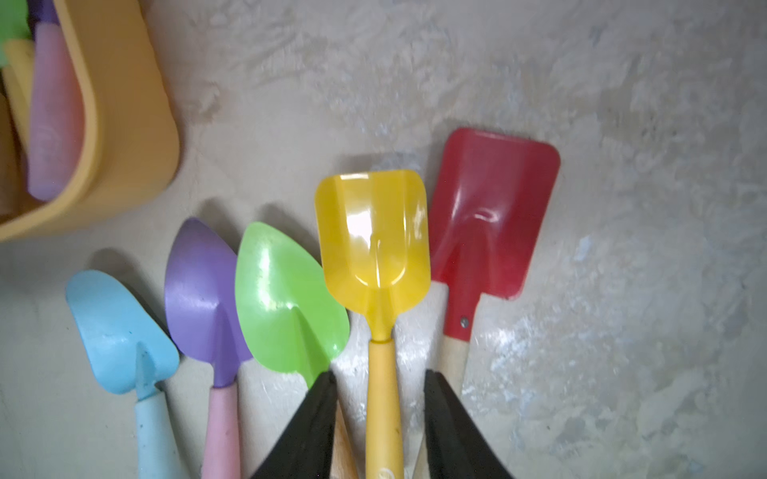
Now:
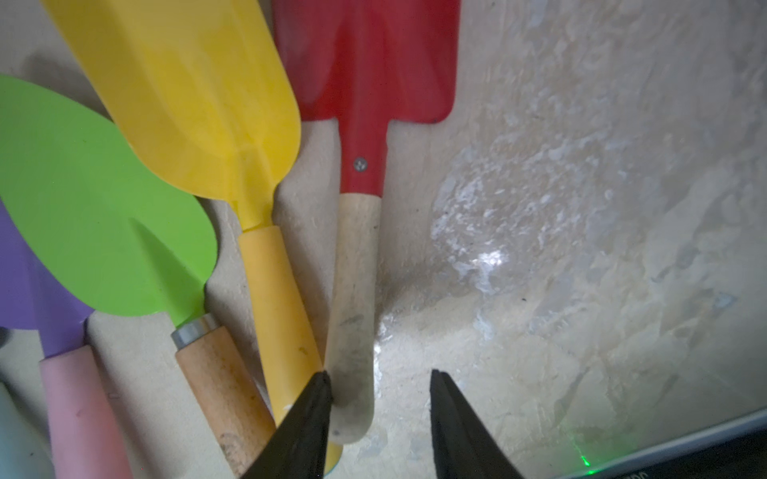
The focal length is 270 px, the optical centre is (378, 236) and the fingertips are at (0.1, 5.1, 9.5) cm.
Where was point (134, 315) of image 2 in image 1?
[279, 370]
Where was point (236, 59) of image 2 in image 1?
[395, 242]
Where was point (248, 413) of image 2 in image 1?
[348, 465]
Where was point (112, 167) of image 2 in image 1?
[298, 277]
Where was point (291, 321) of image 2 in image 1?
[393, 410]
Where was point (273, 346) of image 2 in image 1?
[381, 424]
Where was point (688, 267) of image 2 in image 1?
[669, 435]
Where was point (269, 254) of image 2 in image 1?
[388, 360]
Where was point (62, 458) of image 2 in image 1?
[211, 462]
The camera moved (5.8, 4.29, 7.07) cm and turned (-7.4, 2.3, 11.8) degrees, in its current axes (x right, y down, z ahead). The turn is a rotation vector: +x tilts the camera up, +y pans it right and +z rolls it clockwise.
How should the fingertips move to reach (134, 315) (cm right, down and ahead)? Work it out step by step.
Match in image 1: (279, 370)
Lens distortion: small
With the camera's turn undone = (279, 370) rotated by (7.4, -2.3, -11.8) degrees = (298, 348)
Parallax in x = 298 − 134 = 164 px
Pixels from centre = 298 − 378 = -80 px
Depth = (focal length × move right − pixels from centre × move ahead) / parallax = (270 × 5.8 − (-80) × 7.07) / 164 = (1566 − (-565.6)) / 164 = 2131.6 / 164 = 13.0 cm
Right of the camera ≈ -11.8 cm
Down from the camera ≈ 3.5 cm
From the fingertips = (right, down, depth) − fingertips = (-11.8, 3.5, 13.0) − (0.1, 5.1, 9.5) = (-11.9, -1.6, 3.5) cm
If I closed now, would that point be between the fingertips? no
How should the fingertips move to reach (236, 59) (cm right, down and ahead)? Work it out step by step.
Match in image 1: (395, 242)
Lens distortion: small
With the camera's turn undone = (395, 242) rotated by (7.4, -2.3, -11.8) degrees = (382, 205)
Parallax in x = 382 − 236 = 146 px
Pixels from centre = 382 − 378 = 4 px
Depth = (focal length × move right − pixels from centre × move ahead) / parallax = (270 × 5.8 − 4 × 7.07) / 146 = (1566 − 28.28) / 146 = 1537.72 / 146 = 10.5 cm
Right of the camera ≈ -5.5 cm
Down from the camera ≈ -6.5 cm
From the fingertips = (right, down, depth) − fingertips = (-5.5, -6.5, 10.5) − (0.1, 5.1, 9.5) = (-5.6, -11.6, 1.0) cm
If I closed now, would that point be between the fingertips? no
